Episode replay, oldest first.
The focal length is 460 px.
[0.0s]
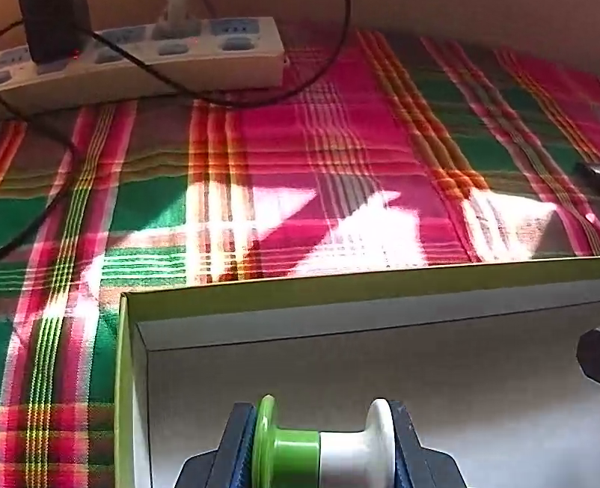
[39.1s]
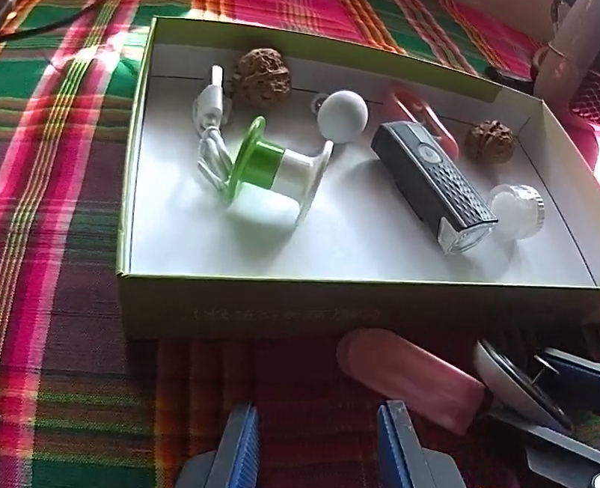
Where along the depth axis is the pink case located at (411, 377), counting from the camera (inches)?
5.4 in

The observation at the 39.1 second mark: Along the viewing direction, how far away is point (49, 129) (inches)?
7.1 in

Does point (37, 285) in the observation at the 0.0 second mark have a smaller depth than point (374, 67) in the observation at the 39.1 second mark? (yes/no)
Yes

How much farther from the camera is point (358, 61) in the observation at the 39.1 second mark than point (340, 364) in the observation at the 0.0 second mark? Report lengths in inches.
2.8 in

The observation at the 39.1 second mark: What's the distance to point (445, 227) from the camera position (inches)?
7.2 in

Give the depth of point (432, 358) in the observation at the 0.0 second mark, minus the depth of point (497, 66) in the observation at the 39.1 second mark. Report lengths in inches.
-8.9 in

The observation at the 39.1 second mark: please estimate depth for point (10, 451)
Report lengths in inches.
4.1 in

